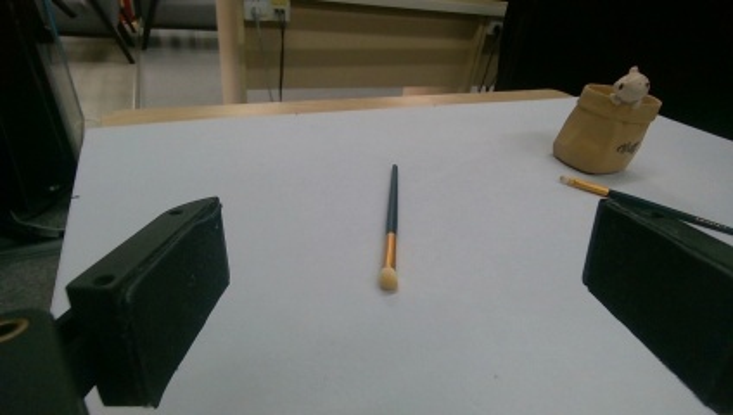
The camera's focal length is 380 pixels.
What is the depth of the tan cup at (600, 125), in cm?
37.5
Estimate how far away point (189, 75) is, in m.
2.683
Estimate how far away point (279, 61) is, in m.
1.526
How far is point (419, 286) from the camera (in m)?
0.228
